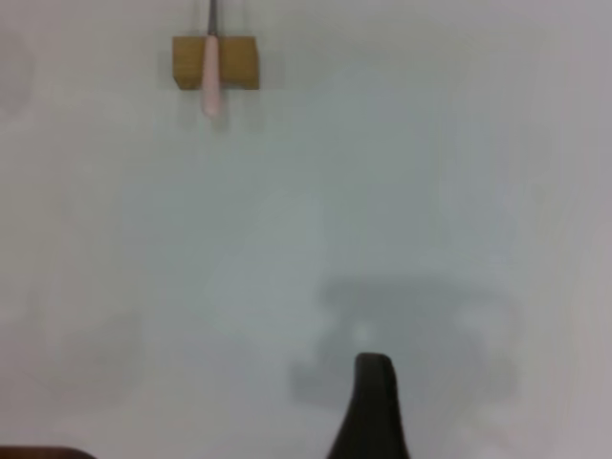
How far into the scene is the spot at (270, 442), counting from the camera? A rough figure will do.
About 43 centimetres.

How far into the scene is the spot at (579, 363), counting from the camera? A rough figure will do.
About 44 centimetres.

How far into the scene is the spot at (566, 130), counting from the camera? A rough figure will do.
About 47 centimetres.

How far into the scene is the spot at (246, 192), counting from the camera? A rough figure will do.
About 45 centimetres.

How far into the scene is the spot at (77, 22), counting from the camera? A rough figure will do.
About 47 centimetres.

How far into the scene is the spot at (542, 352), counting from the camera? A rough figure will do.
About 44 centimetres.

